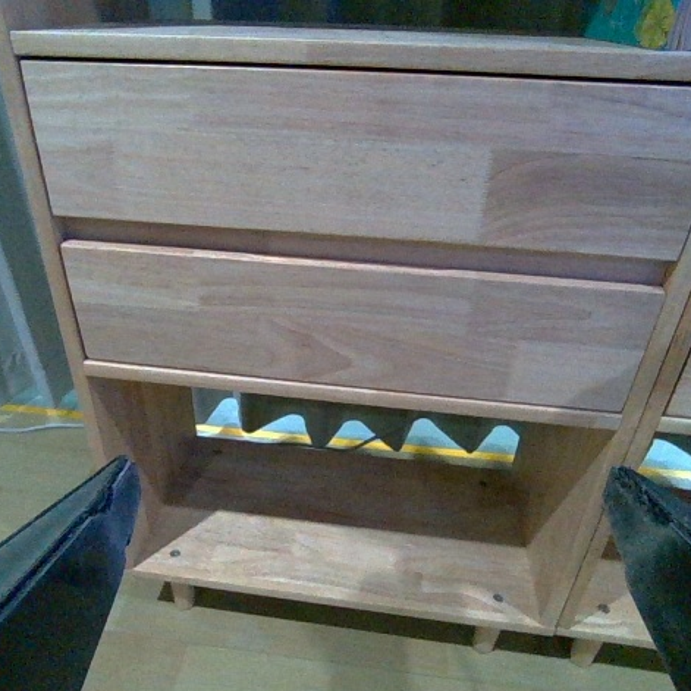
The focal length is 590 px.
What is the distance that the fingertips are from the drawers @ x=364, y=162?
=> around 403 millimetres
